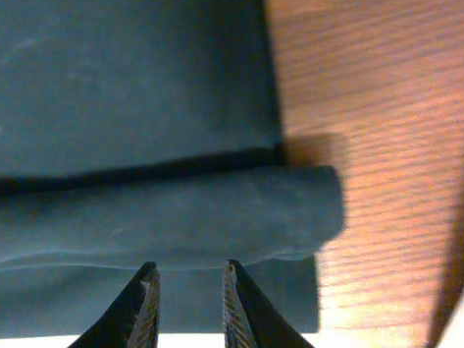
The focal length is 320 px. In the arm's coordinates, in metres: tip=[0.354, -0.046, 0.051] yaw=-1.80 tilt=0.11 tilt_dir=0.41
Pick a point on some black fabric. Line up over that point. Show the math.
Black fabric: pixel (80, 136)
Spot straight below the gripper: (198, 210)
Offset right in the picture ~ -0.056 m
Offset up in the picture ~ 0.030 m
Picture right, in the arm's axes = (cos(yaw), sin(yaw)) = (cos(-1.80), sin(-1.80)) = (-0.227, -0.974)
Picture up, in the arm's axes = (-sin(yaw), cos(yaw)) = (0.974, -0.227)
Move = offset right * picture right + offset up * picture up = -0.056 * (-0.227, -0.974) + 0.030 * (0.974, -0.227) = (0.042, 0.048) m
New position = tip + move = (0.354, -0.046) + (0.042, 0.048) = (0.396, 0.002) m
Length of the move = sqrt(0.042**2 + 0.048**2) = 0.064 m
Lined up before the move (within 0.02 m)? 0.064 >= 0.02, so no
